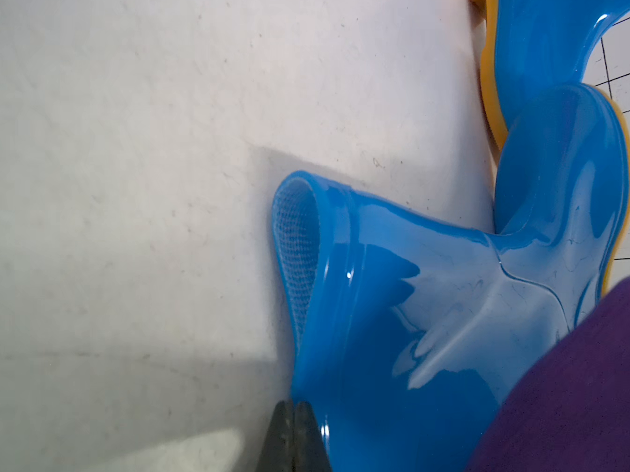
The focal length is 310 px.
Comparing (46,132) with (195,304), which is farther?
(195,304)

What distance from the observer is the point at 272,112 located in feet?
0.347

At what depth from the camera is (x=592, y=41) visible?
0.968 feet

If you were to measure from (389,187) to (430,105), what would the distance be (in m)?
0.089

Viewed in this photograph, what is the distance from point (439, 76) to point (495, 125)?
113 mm

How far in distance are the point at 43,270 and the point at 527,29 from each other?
0.380 meters

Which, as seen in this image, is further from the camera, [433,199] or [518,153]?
[518,153]

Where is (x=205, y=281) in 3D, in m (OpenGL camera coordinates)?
(-0.030, -0.012, -0.082)

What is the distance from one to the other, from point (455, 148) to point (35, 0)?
0.814ft

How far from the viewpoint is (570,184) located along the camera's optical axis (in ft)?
0.756

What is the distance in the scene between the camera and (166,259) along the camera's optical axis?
74 mm

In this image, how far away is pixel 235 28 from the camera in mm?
97

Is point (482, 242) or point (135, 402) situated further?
point (482, 242)

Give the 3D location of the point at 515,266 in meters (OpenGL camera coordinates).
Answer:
(0.106, -0.016, -0.184)

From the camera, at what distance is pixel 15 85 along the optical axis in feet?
0.179

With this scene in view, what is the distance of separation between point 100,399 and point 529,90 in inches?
14.44

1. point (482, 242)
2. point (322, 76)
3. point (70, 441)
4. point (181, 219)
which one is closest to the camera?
point (70, 441)

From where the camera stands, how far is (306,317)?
88 millimetres

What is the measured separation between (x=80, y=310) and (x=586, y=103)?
311 mm

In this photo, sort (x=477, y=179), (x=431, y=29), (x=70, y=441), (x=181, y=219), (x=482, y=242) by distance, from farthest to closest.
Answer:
(x=477, y=179)
(x=431, y=29)
(x=482, y=242)
(x=181, y=219)
(x=70, y=441)

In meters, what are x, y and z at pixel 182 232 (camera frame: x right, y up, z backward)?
(-0.034, 0.001, -0.078)

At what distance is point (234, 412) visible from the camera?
8.5 cm

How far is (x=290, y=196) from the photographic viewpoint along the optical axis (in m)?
0.095
